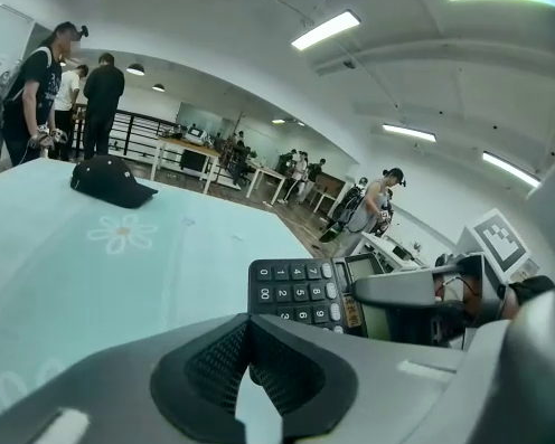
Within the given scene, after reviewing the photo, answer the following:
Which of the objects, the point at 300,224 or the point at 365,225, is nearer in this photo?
the point at 365,225

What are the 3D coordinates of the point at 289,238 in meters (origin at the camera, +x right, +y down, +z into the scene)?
(0.048, 0.067, 0.679)

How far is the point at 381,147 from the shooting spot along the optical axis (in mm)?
4599

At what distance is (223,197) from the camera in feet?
9.75

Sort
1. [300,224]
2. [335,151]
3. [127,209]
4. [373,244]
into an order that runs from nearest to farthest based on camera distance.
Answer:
[127,209] → [373,244] → [300,224] → [335,151]

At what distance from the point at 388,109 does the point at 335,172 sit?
255.2cm

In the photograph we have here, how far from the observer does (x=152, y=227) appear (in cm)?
34.5

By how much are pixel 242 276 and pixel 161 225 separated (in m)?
0.25

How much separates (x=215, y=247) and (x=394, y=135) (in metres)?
5.63

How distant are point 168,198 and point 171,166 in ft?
10.97

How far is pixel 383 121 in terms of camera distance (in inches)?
151.23

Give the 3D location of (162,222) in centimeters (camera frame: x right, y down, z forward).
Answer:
(-30.2, -0.4, 38.5)

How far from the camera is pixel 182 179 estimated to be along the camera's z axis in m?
2.87

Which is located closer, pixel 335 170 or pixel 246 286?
pixel 246 286

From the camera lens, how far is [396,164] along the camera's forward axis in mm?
4244

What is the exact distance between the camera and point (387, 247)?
177.2 cm

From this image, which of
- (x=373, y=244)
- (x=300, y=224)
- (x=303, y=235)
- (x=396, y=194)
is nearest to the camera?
(x=373, y=244)

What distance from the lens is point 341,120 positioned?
4124mm

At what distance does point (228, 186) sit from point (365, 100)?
390.4 cm

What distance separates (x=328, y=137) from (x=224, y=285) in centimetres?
476.2

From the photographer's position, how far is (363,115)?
401.5 centimetres

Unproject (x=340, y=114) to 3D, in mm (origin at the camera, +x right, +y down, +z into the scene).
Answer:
(1718, -2811, 4035)

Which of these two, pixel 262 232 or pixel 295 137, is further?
pixel 295 137
